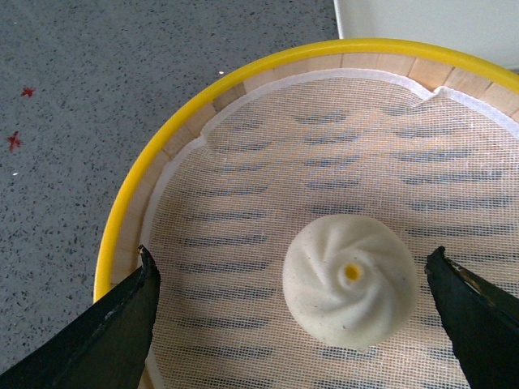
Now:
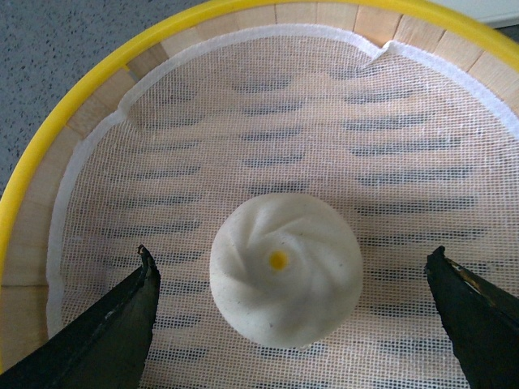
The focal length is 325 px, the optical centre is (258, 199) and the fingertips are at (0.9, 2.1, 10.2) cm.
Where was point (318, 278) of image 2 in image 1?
[385, 289]
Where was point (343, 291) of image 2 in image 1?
[405, 301]
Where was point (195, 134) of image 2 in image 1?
[262, 159]
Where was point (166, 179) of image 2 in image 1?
[236, 197]
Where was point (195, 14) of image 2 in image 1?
[276, 59]
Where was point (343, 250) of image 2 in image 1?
[404, 266]
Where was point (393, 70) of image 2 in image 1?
[441, 110]
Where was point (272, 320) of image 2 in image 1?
[345, 323]
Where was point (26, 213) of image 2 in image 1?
[125, 222]
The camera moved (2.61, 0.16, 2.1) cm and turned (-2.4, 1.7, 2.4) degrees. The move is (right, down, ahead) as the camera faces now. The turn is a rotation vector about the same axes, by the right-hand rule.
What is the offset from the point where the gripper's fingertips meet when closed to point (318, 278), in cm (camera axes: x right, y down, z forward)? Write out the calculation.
Match in image 1: (385, 289)
Lens distortion: small
With the camera's turn undone = (385, 289) rotated by (2.4, -1.7, -2.4) degrees = (376, 269)
Disparity in x = 376 − 318 = 58 px
Pixels from centre = 376 − 258 = 118 px
Depth = (focal length × move right − pixels from centre × move ahead) / disparity = (325 × 2.61 − 118 × 2.1) / 58 = (848.25 − 247.8) / 58 = 600.45 / 58 = 10.4 cm
Right of the camera = (x − centre x) × depth / focal length = (318 − 258) × 10.4 / 325 = 1.9 cm
Down from the camera = (y − centre y) × depth / focal length = (278 − 199) × 10.4 / 325 = 2.5 cm
From the fingertips = (right, down, depth) − fingertips = (1.9, 2.5, 10.4) − (0.9, 2.1, 10.2) = (1.0, 0.4, 0.2) cm
Between the fingers? yes
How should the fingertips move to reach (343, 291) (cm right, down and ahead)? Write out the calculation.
Match in image 1: (405, 301)
Lens distortion: small
With the camera's turn undone = (405, 301) rotated by (2.4, -1.7, -2.4) degrees = (396, 279)
Disparity in x = 396 − 343 = 53 px
Pixels from centre = 396 − 258 = 138 px
Depth = (focal length × move right − pixels from centre × move ahead) / disparity = (325 × 2.61 − 138 × 2.1) / 53 = (848.25 − 289.8) / 53 = 558.45 / 53 = 10.5 cm
Right of the camera = (x − centre x) × depth / focal length = (343 − 258) × 10.5 / 325 = 2.7 cm
Down from the camera = (y − centre y) × depth / focal length = (291 − 199) × 10.5 / 325 = 3.0 cm
From the fingertips = (right, down, depth) − fingertips = (2.7, 3.0, 10.5) − (0.9, 2.1, 10.2) = (1.8, 0.9, 0.3) cm
Between the fingers? yes
